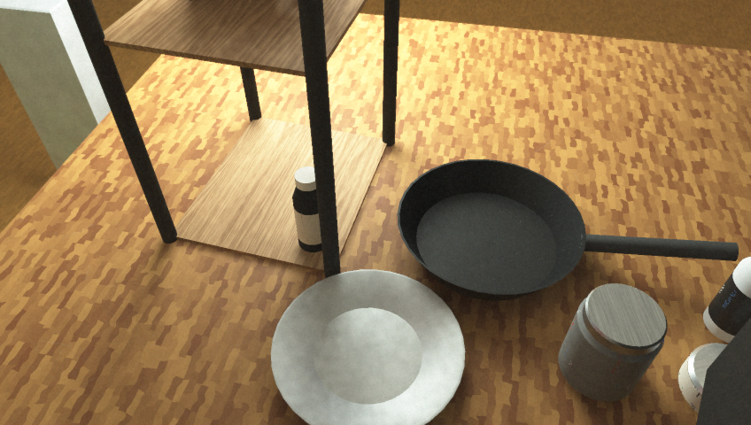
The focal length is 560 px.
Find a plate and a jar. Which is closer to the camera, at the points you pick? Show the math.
Plate: at (367, 351), depth ≈ 63.8 cm
Jar: at (612, 342), depth ≈ 53.1 cm
Comparison: 53.1 < 63.8
Closer: jar
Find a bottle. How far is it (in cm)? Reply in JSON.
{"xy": [306, 210], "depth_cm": 68.3}
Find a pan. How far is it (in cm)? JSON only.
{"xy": [511, 230], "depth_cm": 76.9}
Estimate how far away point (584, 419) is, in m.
0.59
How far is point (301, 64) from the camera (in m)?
0.52
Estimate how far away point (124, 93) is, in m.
0.60
